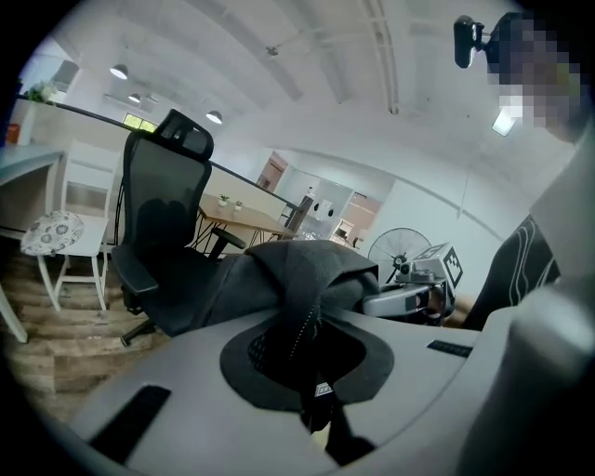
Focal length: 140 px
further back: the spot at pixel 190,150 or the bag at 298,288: spot at pixel 190,150
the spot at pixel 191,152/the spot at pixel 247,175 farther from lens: spot at pixel 247,175
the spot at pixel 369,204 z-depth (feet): 12.5
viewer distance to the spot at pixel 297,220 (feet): 8.6
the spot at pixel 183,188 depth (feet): 2.0
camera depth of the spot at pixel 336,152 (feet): 7.6
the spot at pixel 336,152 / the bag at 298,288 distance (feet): 9.3
